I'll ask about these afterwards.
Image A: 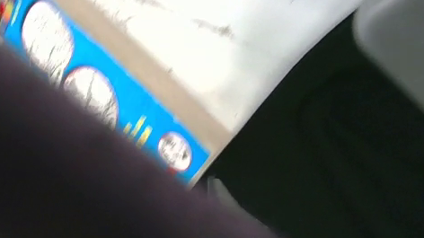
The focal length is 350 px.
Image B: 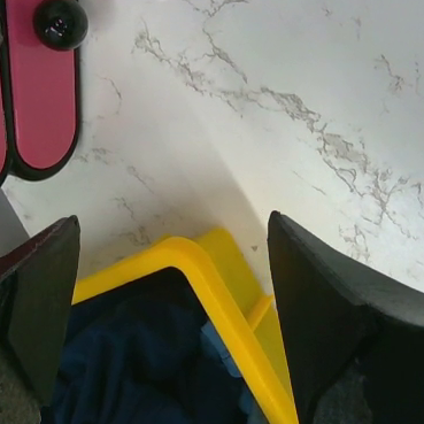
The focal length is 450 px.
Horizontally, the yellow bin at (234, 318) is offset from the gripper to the right.
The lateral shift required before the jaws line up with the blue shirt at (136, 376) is 0.019 m left.
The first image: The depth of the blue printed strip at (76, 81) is 0.220 m.
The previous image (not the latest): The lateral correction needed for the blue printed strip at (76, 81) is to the left.
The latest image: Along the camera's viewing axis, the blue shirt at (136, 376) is 0.224 m out.
